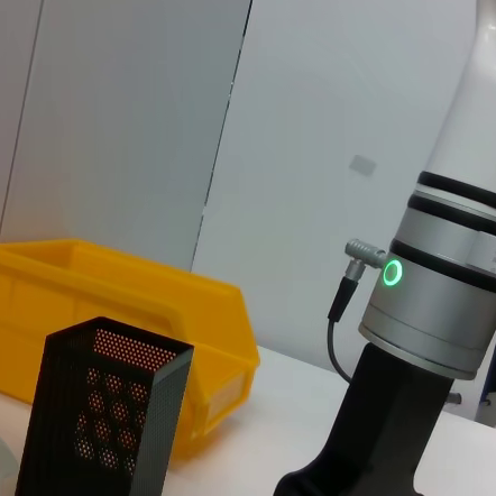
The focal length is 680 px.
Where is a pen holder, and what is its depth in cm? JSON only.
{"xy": [112, 377], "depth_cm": 39.3}
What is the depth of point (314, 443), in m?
0.626
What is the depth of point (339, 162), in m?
0.899
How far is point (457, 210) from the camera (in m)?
0.316
